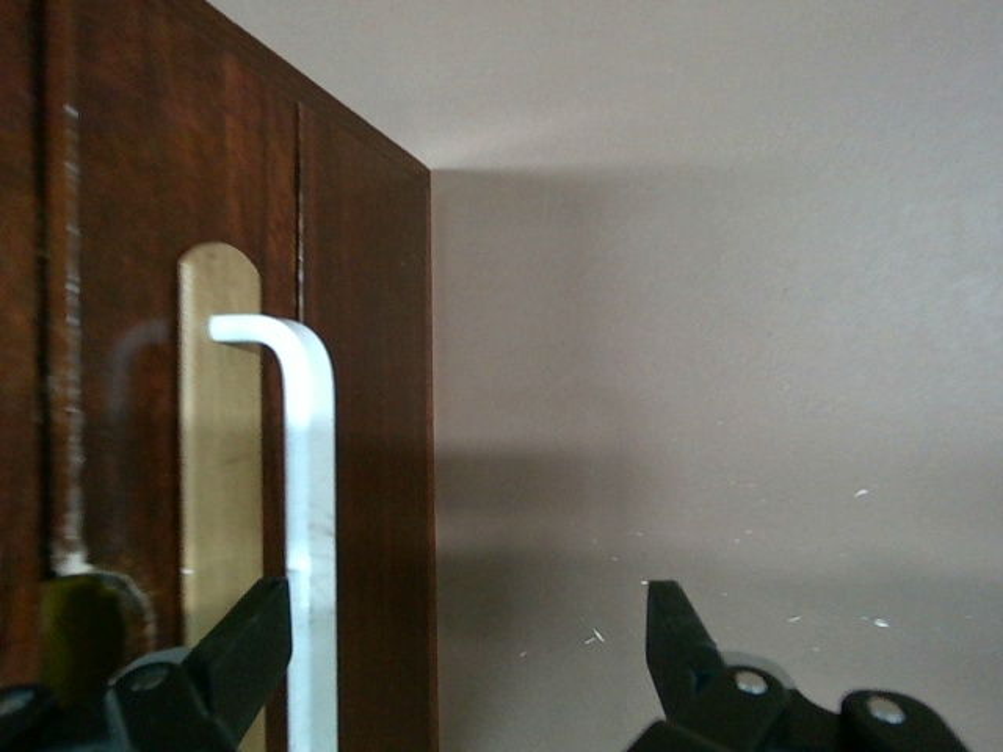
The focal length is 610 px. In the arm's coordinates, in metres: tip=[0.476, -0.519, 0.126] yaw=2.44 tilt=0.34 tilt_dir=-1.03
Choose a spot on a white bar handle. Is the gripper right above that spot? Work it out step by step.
White bar handle: at (311, 531)
Going straight down, the gripper lands at: (574, 515)
Offset right in the image ≈ -0.043 m
Offset up in the image ≈ 0.021 m (as if seen from straight overhead; perspective puts the point's pixel below the landing spot)
Image right, in the arm's axes = (cos(yaw), sin(yaw)) = (cos(2.44), sin(2.44)) = (-0.764, 0.645)
Image up, in the arm's axes = (-sin(yaw), cos(yaw)) = (-0.645, -0.764)
Move = offset right * image right + offset up * image up = -0.043 * (-0.764, 0.645) + 0.021 * (-0.645, -0.764) = (0.019, -0.044) m
Goal = tip + move = (0.476, -0.519) + (0.019, -0.044) = (0.495, -0.563) m
Length of the move = sqrt(0.019^2 + (-0.044)^2) = 0.048 m
Lined up (within 0.02 m)? 0.048 >= 0.02, so no
